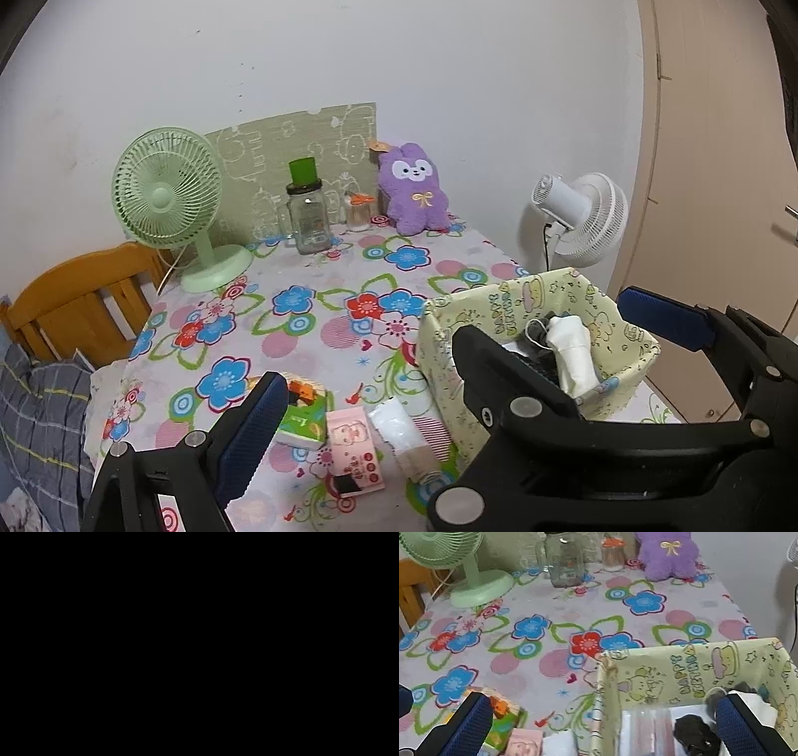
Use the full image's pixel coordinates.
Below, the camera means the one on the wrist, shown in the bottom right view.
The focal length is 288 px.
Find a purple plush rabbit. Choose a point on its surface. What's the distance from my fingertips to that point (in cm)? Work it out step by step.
Where the fingertips would meet: pixel (605, 695), depth ≈ 12.9 cm
Purple plush rabbit: pixel (666, 540), depth ≈ 59.6 cm
Forward = object depth - fingertip depth = 59.6 - 12.9 = 46.7 cm
Right of the fingertips ≈ 13.4 cm
Down from the fingertips ≈ -20.1 cm
Straight-line distance = √(forward² + right² + down²) = √(46.7² + 13.4² + (-20.1)²) = 52.6 cm
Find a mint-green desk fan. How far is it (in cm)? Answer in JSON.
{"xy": [443, 534], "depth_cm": 48.0}
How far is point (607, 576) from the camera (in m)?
0.663
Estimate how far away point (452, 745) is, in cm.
7.5
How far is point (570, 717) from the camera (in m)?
0.338
